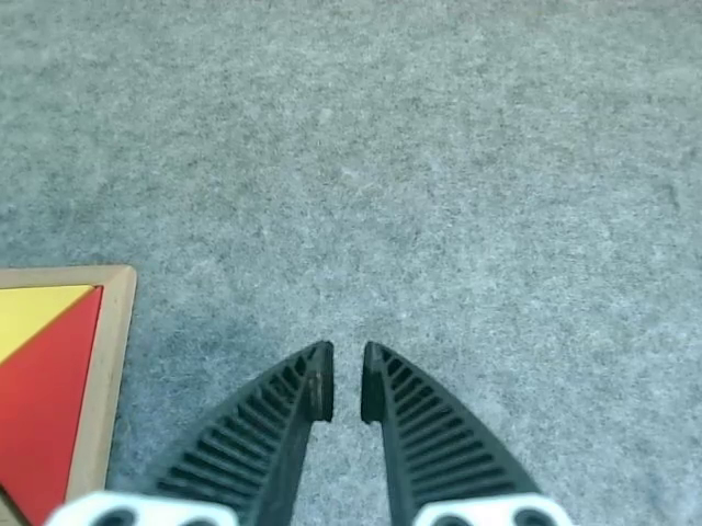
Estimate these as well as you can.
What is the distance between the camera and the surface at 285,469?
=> The depth is 3.6 inches.
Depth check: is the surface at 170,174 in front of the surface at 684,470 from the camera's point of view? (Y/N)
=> N.
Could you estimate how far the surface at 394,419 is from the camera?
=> Maybe 3.9 inches.
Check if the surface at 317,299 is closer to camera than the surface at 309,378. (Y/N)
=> N.
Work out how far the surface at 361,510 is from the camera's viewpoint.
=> Around 7.0 inches.
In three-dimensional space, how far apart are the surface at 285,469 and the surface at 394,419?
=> Straight line: 0.9 inches.
